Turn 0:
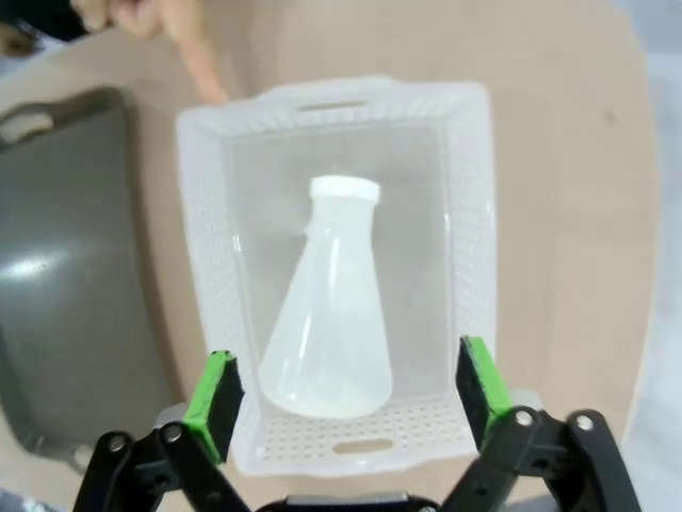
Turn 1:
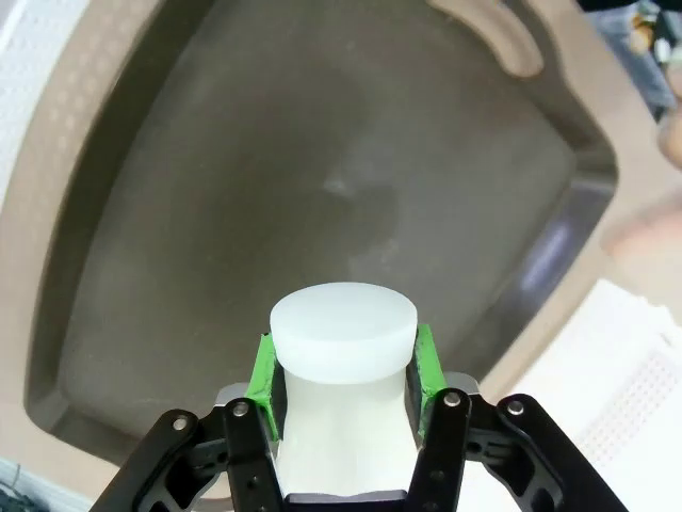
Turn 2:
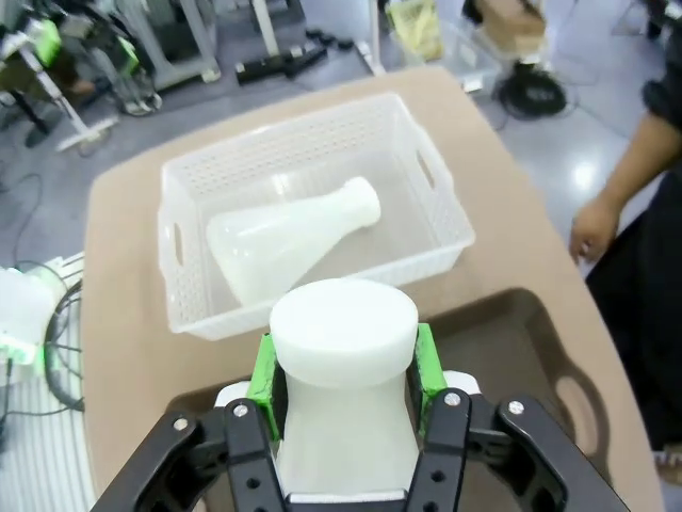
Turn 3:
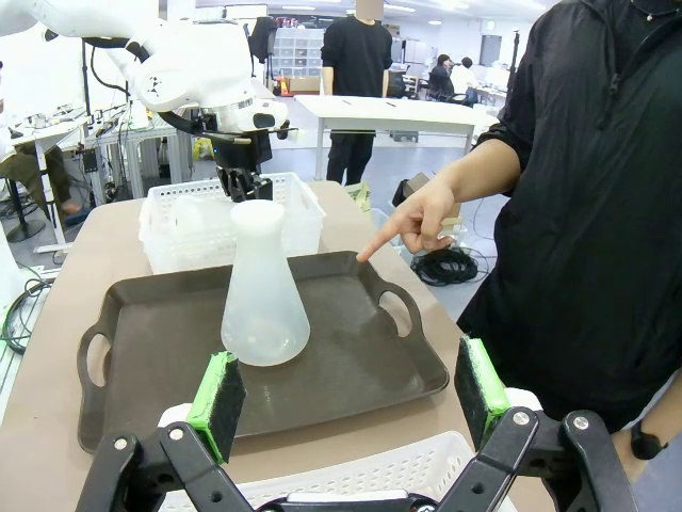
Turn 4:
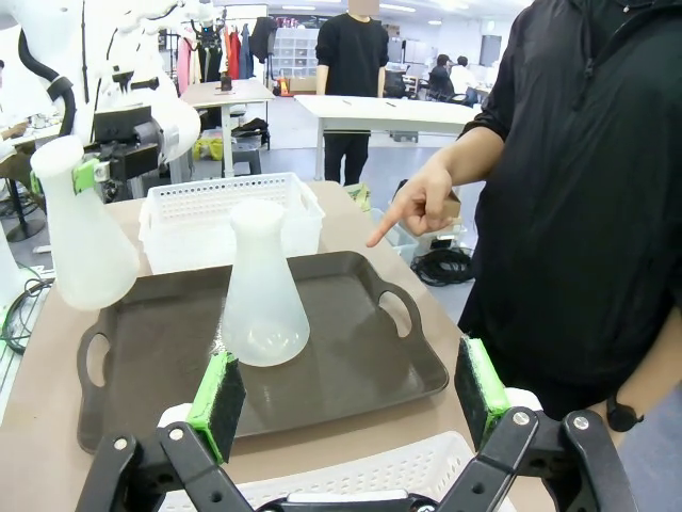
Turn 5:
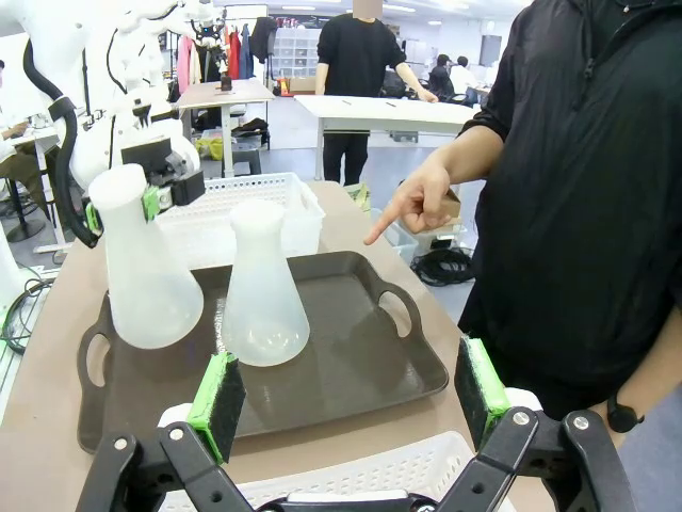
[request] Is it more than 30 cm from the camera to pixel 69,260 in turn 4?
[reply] yes
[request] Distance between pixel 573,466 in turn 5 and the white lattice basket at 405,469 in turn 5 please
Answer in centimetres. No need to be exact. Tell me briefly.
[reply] ~26 cm
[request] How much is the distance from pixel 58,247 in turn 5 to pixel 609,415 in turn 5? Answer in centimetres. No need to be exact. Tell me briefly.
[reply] 300 cm
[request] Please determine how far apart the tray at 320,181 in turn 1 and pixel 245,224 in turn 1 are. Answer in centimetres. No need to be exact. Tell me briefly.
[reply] About 5 cm apart.
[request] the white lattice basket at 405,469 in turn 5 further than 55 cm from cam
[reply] no
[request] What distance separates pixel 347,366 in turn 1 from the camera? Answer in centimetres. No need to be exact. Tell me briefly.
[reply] 11 cm.
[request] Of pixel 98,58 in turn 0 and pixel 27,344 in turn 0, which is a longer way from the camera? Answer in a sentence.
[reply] My answer is pixel 27,344 in turn 0.
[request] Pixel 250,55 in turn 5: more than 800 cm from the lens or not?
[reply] no
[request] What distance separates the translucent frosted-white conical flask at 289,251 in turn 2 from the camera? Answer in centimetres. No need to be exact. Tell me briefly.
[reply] Looks like 43 cm.
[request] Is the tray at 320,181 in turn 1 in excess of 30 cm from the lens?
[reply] no
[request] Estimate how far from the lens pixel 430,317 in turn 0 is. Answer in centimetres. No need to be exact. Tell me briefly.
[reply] Approximately 33 cm.
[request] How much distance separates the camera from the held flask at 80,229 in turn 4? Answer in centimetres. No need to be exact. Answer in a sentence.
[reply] That's 35 cm.
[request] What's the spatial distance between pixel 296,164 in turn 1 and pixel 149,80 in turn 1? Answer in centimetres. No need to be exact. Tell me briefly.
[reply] 9 cm or so.
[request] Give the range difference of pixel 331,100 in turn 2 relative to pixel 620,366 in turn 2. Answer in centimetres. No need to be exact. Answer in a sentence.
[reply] It's 31 cm deeper.
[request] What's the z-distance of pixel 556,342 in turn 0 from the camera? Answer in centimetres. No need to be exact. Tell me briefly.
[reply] Looks like 32 cm.
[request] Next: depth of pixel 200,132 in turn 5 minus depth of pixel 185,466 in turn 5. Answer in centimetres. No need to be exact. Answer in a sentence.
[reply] I'd say 408 cm.
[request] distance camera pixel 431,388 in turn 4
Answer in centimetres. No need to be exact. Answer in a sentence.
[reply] Pixel 431,388 in turn 4 sits about 41 cm away.
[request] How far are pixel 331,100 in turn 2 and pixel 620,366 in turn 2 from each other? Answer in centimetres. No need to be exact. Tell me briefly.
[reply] Somewhere around 57 cm.
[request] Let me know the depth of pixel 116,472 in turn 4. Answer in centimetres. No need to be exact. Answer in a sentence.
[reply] It's 8 cm away.
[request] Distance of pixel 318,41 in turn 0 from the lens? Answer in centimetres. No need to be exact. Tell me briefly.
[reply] 32 cm from the camera.
